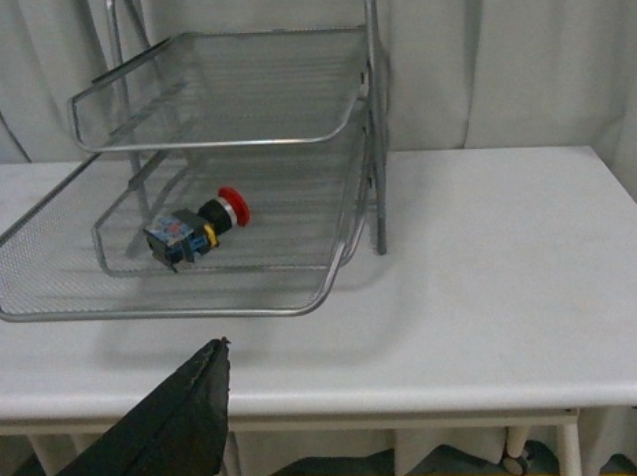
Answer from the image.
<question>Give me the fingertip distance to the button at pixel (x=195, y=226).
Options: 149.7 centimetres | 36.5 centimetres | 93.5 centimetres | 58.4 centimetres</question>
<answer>36.5 centimetres</answer>
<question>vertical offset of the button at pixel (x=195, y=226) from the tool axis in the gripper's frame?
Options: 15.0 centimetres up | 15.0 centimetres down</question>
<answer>15.0 centimetres down</answer>
